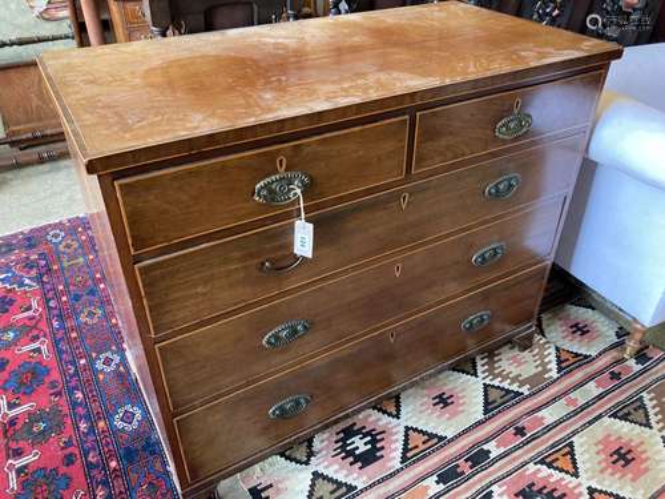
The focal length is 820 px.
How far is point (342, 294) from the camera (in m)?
1.451
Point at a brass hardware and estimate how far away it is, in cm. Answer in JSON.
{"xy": [281, 188], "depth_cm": 126.0}
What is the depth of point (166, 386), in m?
1.329
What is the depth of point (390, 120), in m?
1.318
